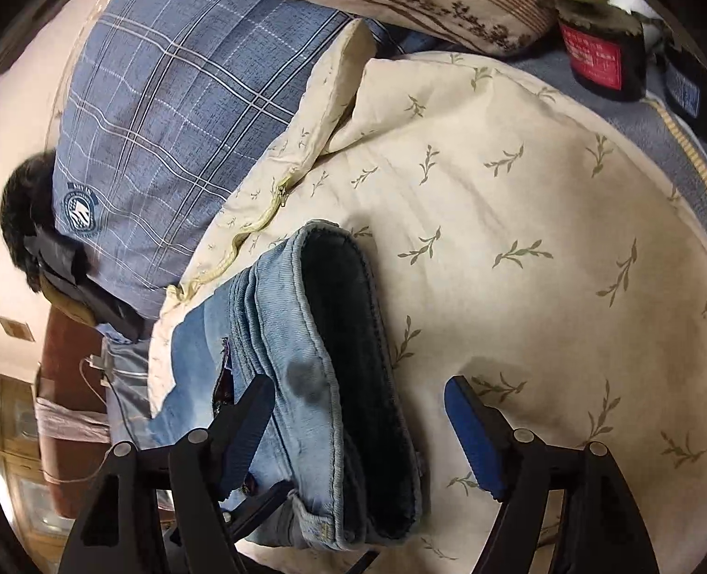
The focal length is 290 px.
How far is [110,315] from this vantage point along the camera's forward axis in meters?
0.553

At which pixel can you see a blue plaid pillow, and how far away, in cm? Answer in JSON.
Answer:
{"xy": [165, 124], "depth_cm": 29.2}

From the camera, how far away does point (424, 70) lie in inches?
4.98

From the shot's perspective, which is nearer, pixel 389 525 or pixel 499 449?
pixel 499 449

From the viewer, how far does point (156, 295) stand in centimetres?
54.6

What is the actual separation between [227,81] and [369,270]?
1.034ft

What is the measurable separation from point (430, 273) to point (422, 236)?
21mm

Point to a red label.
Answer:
(598, 54)

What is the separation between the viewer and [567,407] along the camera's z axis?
0.266 feet

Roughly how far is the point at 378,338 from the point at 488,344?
0.183 feet

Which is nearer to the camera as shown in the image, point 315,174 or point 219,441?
point 219,441

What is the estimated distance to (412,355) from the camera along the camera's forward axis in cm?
13.6

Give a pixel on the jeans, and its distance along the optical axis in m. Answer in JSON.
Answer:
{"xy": [305, 356], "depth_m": 0.123}

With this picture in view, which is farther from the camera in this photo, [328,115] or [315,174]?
[315,174]

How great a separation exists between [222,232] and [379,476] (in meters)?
0.357

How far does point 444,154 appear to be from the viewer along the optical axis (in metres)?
0.144

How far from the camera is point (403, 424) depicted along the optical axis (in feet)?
0.407

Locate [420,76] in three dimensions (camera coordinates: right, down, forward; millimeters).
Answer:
(38, -123, 129)

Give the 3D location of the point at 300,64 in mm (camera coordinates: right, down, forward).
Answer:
(-61, -257, 251)

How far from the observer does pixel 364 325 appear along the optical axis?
0.147m
